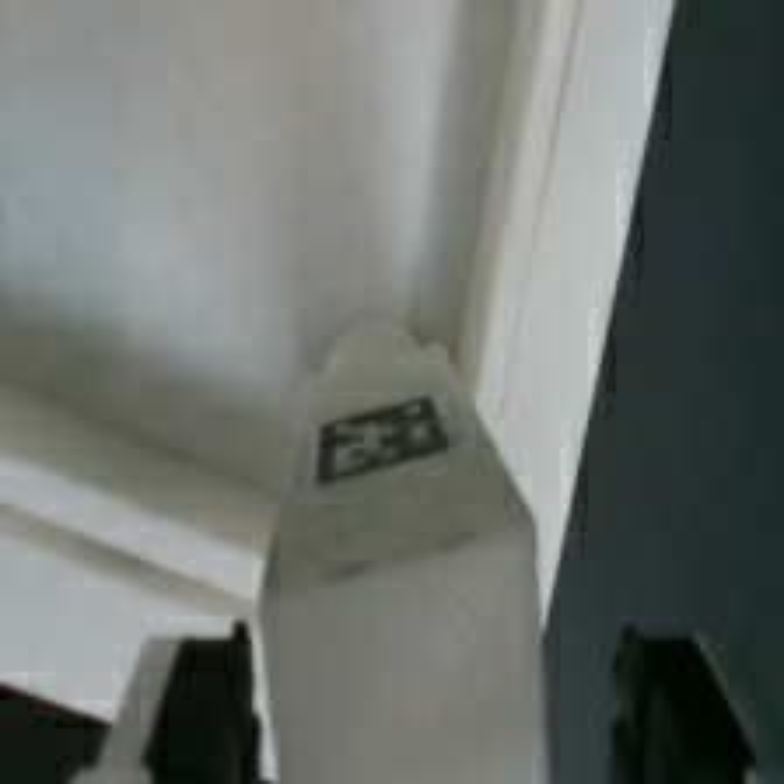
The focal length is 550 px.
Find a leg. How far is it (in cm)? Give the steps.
Pixel: (393, 544)
Endpoints: (271, 549), (533, 549)
Size in the image = 533 - 271 = 262 px
Actual size ≈ 3.0 cm
Depth = focal length * actual size / size in the image = 550 * 3.0 / 262 = 6.3 cm
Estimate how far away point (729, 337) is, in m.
0.158
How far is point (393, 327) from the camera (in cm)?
14.4
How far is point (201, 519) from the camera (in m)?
0.128
